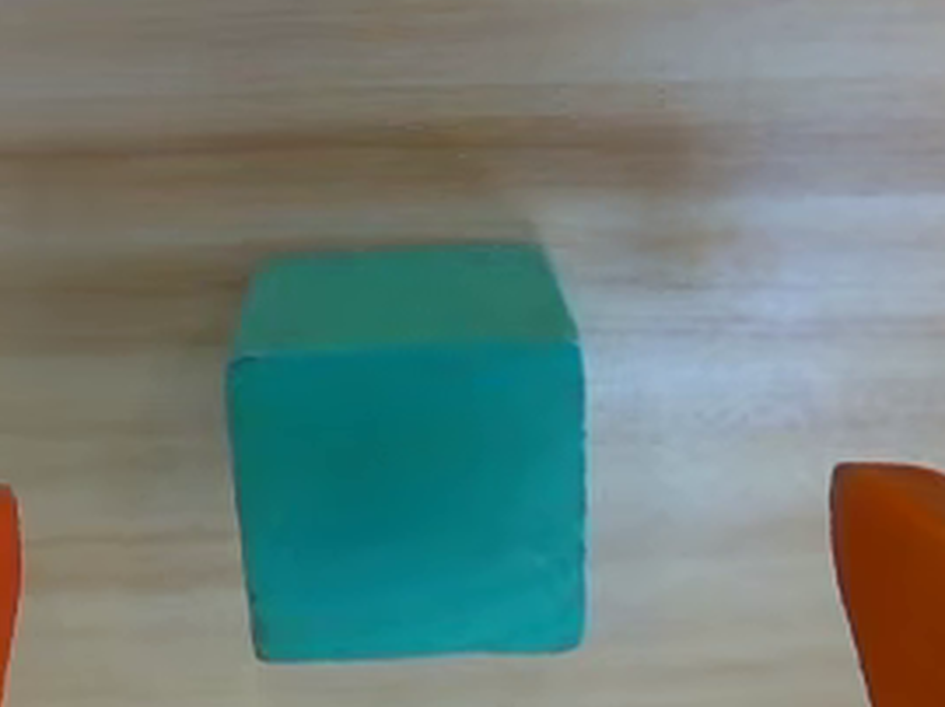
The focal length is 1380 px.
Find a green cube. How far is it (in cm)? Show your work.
Location: (404, 379)
Opposite edges: (237, 459), (583, 446)
Size in the image = √((583 - 237)² + (459 - 446)²) = 346 px
Physical size ≈ 3.9 cm
Depth = focal length × physical size / size in the image = 1380 × 3.9 / 346 = 15.6 cm
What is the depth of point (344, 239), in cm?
18.9
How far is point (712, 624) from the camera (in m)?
0.211
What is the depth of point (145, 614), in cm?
21.5
